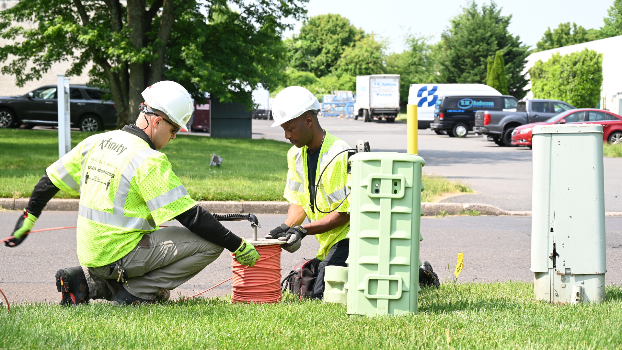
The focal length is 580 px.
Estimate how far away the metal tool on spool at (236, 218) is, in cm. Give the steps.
Edges: (212, 214), (257, 239)
Actual size ≈ 35.4 cm
Size in the image = √((257 - 212)² + (239 - 214)²) = 51 px
Depth = focal length × actual size / size in the image = 580 × 35.4 / 51 = 402.6 cm
